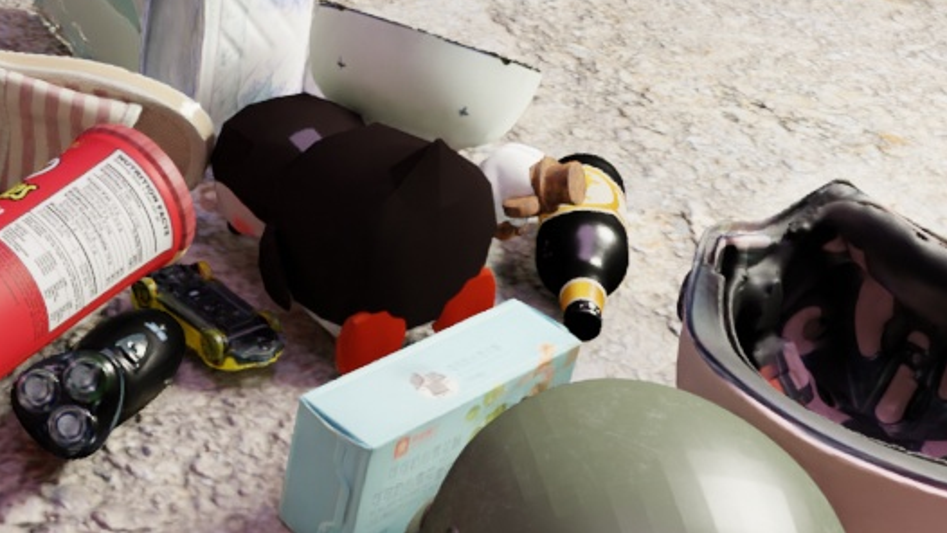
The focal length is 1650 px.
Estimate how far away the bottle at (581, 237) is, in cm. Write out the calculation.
Opposite edges: (582, 154), (582, 341)
Real size ≈ 11.9 cm
Size in the image = 341 - 154 = 187 px
Depth = focal length × real size / size in the image = 1650 × 11.9 / 187 = 105.0 cm
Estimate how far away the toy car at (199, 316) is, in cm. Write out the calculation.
Opposite edges: (157, 271), (268, 367)
Real size ≈ 8.3 cm
Size in the image = √((268 - 157)² + (367 - 271)²) = 147 px
Depth = focal length × real size / size in the image = 1650 × 8.3 / 147 = 93.2 cm
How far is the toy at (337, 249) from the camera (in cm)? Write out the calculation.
Opposite edges: (221, 209), (496, 209)
Real size ≈ 16.4 cm
Size in the image = 496 - 221 = 275 px
Depth = focal length × real size / size in the image = 1650 × 16.4 / 275 = 98.4 cm
